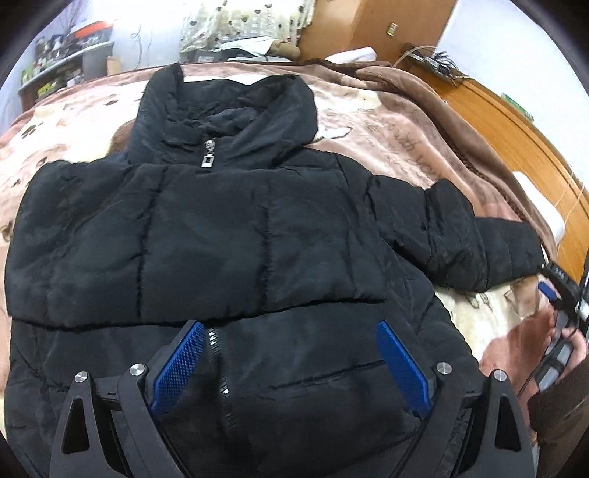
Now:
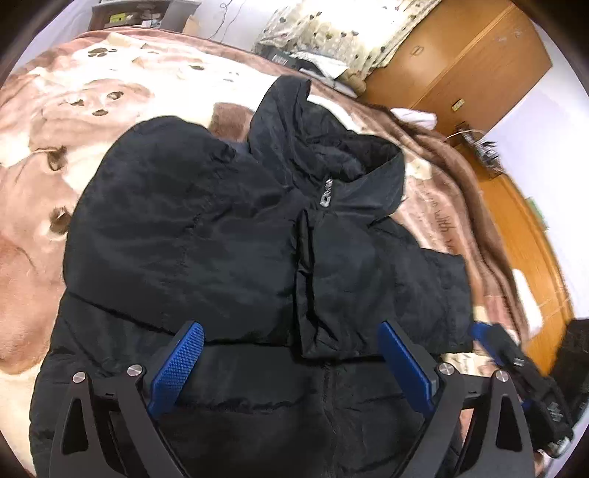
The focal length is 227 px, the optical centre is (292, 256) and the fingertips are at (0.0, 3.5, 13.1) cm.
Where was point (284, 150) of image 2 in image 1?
[151, 136]
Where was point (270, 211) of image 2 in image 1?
[113, 195]
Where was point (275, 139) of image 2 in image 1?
[142, 131]
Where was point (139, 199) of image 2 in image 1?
[28, 236]
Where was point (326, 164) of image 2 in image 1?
[212, 127]
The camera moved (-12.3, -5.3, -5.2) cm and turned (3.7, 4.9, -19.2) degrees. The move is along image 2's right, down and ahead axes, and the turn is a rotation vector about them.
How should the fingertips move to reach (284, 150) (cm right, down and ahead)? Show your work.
Match in image 1: (151, 136)
Lens distortion: too large to triangulate
Depth ≈ 26.3 cm
Right of the camera ≈ -1.0 cm
Down from the camera ≈ -13.4 cm
Offset = (right, down, depth) − fingertips = (-1.0, -13.4, 26.3) − (0.0, 3.5, 13.1) = (-1.0, -16.9, 13.2) cm
Between the fingers? no
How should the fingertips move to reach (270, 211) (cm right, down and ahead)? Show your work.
Match in image 1: (113, 195)
Lens distortion: too large to triangulate
Depth ≈ 18.3 cm
Right of the camera ≈ -1.8 cm
Down from the camera ≈ -3.8 cm
Offset = (right, down, depth) − fingertips = (-1.8, -3.8, 18.3) − (0.0, 3.5, 13.1) = (-1.8, -7.3, 5.2) cm
Between the fingers? no
